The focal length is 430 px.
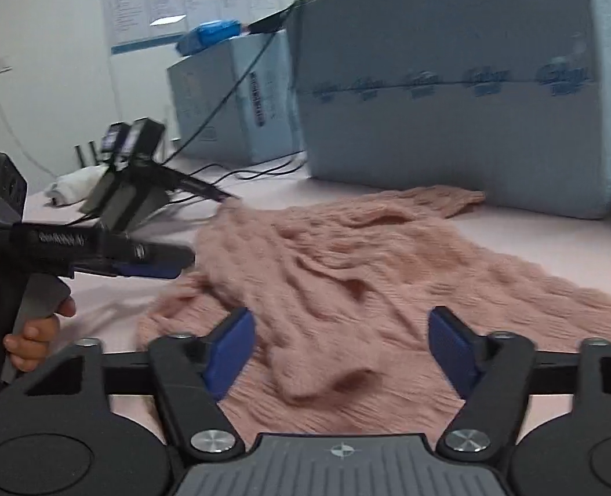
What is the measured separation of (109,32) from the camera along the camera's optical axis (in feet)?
6.78

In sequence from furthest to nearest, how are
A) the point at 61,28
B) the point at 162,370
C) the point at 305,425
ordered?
the point at 61,28
the point at 305,425
the point at 162,370

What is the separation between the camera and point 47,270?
21.1 centimetres

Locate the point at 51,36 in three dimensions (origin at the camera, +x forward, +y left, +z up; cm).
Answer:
(184.4, 140.5, 109.6)

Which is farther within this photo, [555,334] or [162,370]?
[555,334]

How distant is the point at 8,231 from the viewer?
19.9cm

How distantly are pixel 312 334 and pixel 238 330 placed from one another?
0.08 meters

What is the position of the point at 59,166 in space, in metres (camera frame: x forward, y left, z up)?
(2.080, 1.365, 0.420)

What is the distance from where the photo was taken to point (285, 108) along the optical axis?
0.57 m

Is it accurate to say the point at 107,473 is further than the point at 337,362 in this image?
No

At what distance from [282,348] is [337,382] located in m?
0.03

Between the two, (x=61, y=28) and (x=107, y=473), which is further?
(x=61, y=28)

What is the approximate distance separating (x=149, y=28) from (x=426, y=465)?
2700 millimetres

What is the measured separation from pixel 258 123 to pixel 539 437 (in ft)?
1.80

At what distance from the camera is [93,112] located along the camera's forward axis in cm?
214.8

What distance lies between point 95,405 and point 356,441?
0.04 m

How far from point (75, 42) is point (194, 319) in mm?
2405

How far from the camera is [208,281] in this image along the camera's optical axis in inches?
9.73

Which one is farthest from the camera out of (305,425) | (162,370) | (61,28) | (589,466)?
(61,28)

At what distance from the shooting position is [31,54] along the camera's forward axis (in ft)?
5.89

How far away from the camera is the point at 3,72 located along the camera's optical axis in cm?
171.0

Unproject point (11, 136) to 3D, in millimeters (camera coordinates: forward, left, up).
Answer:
(1844, 1569, 544)

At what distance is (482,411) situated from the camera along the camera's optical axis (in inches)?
2.54
